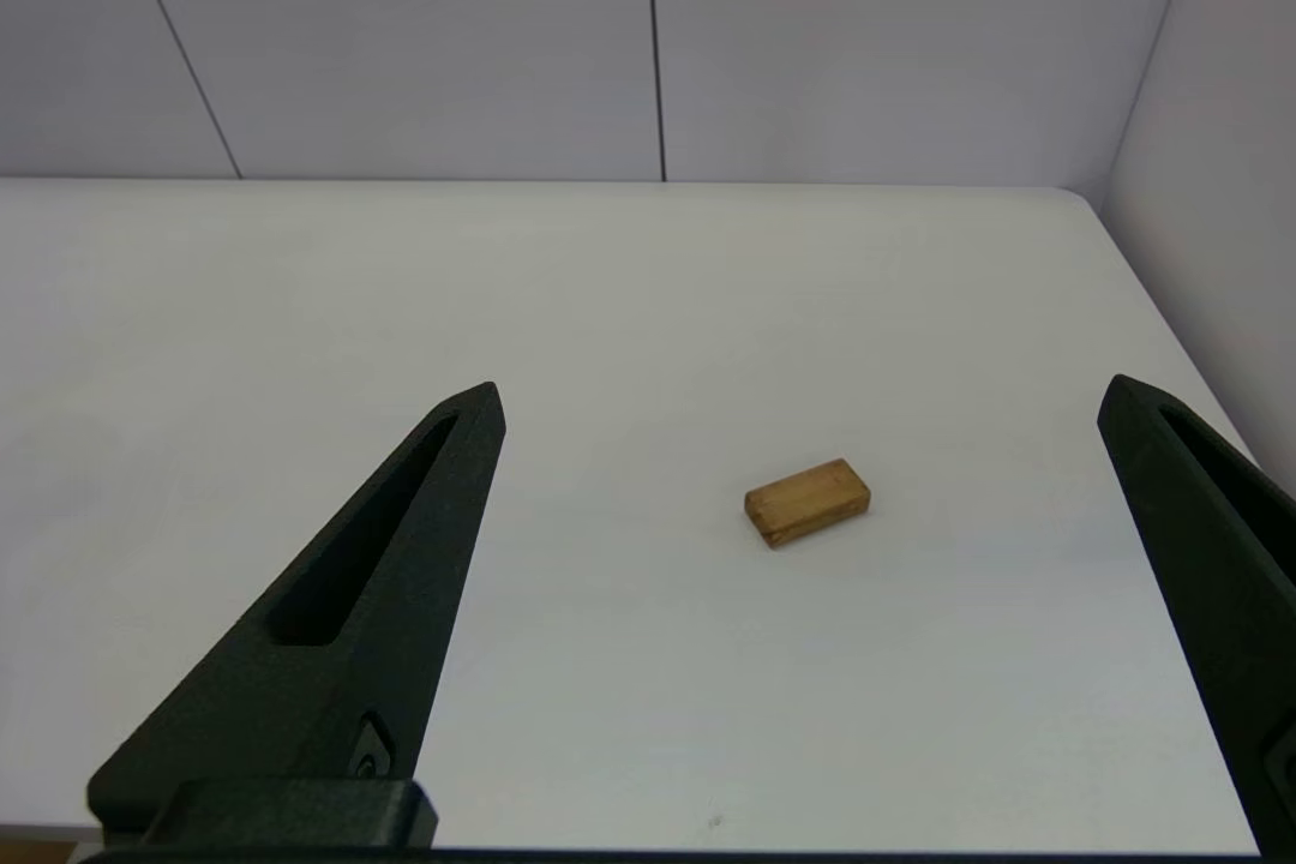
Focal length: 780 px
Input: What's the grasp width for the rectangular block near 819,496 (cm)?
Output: 3 centimetres.
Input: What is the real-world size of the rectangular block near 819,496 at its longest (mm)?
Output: 62 millimetres.
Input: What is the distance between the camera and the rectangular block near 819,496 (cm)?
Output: 40 centimetres.
